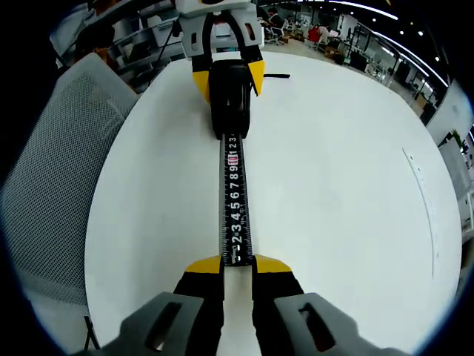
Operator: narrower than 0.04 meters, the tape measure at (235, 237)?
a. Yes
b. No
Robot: a
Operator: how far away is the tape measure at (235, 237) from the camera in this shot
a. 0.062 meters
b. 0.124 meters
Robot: b
